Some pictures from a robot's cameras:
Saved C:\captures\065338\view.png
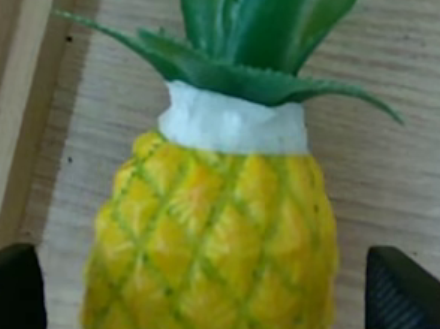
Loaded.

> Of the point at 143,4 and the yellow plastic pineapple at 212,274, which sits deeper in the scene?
The point at 143,4, by depth.
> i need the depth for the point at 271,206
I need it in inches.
Its depth is about 4.5 inches.
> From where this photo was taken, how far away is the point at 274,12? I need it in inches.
Its depth is about 4.4 inches.
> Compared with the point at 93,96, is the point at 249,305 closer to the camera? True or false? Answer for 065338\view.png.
true
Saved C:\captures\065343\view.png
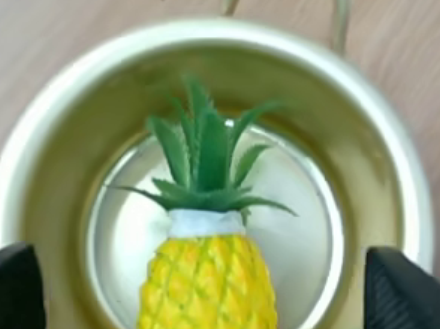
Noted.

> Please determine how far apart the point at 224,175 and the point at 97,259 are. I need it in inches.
The distance is about 3.0 inches.
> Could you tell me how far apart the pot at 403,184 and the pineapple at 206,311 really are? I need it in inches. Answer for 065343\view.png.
Around 3.5 inches, point to point.
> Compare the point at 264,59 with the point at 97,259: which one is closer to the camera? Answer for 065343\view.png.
Closer: the point at 264,59
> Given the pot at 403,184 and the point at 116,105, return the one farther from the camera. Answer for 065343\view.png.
It's the point at 116,105.
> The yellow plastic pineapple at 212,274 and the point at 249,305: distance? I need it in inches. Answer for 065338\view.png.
Approximately 0.4 inches.
